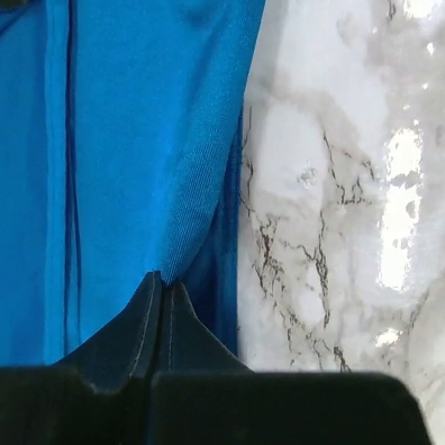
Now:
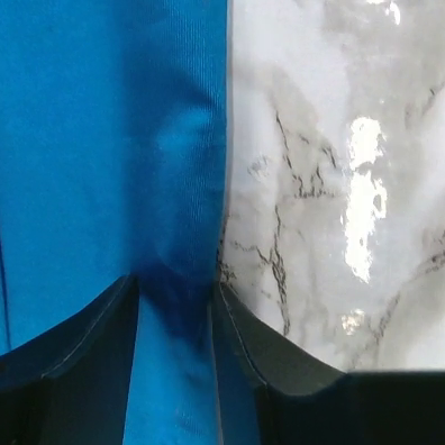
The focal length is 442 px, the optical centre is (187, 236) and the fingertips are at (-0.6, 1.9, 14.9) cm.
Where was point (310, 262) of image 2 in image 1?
[349, 260]
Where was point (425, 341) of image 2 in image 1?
out of view
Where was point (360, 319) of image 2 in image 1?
[393, 312]
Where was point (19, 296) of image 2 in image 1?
[91, 284]
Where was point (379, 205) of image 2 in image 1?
[411, 212]
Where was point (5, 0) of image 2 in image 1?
[98, 41]
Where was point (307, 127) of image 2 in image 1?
[349, 144]
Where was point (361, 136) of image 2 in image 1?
[397, 153]
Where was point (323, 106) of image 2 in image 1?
[364, 126]
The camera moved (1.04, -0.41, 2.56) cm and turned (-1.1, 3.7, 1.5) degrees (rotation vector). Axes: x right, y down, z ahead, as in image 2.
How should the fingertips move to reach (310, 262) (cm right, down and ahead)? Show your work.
In image 1: (349, 260)
Lens distortion: small
With the camera's turn undone = (349, 260) rotated by (1.1, -3.7, -1.5) degrees = (318, 247)
Disparity in y = 247 - 262 = -15 px
Pixels from centre = 247 - 236 = 11 px
Depth = (focal length * move down - pixels from centre * move ahead) / disparity = (442 * (-0.41) - 11 * 2.56) / (-15) = (-181.22 - 28.16) / (-15) = -209.38 / (-15) = 14.0 cm
Right of the camera = (x - centre x) * depth / focal length = (310 - 187) * 14.0 / 442 = 3.9 cm
Down from the camera = (y - centre y) * depth / focal length = (262 - 236) * 14.0 / 442 = 0.8 cm
Offset = (right, down, depth) - fingertips = (3.9, 0.8, 14.0) - (-0.6, 1.9, 14.9) = (4.5, -1.1, -0.9) cm
Would the fingertips close on that exact spot? maybe
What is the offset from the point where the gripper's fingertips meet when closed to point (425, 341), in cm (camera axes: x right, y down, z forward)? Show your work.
In image 1: out of view, so can't triangulate
Depth: about 14.9 cm
Right of the camera = (x - centre x) * depth / focal length = (425 - 187) * 14.9 / 442 = 8.0 cm
Down from the camera = (y - centre y) * depth / focal length = (341 - 236) * 14.9 / 442 = 3.5 cm
Offset = (right, down, depth) - fingertips = (8.0, 3.5, 14.9) - (-0.6, 1.9, 14.9) = (8.6, 1.6, 0.0) cm
Would the fingertips close on that exact spot? no
